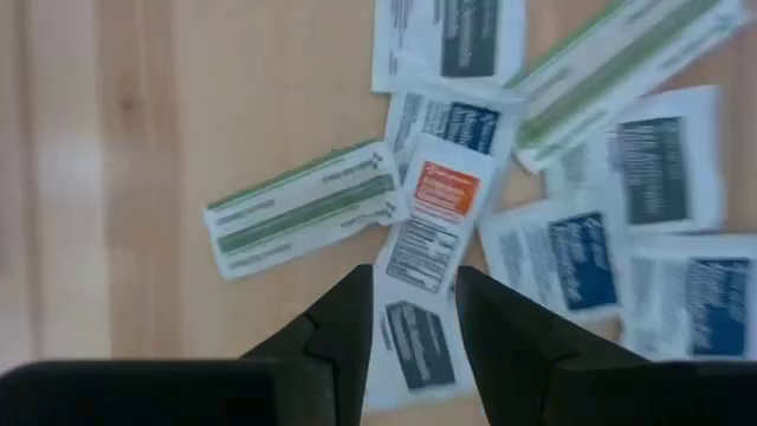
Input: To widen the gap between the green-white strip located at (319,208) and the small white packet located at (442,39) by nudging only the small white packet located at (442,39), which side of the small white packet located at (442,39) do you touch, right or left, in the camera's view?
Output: Left.
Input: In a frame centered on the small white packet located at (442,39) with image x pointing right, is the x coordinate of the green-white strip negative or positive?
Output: Negative.
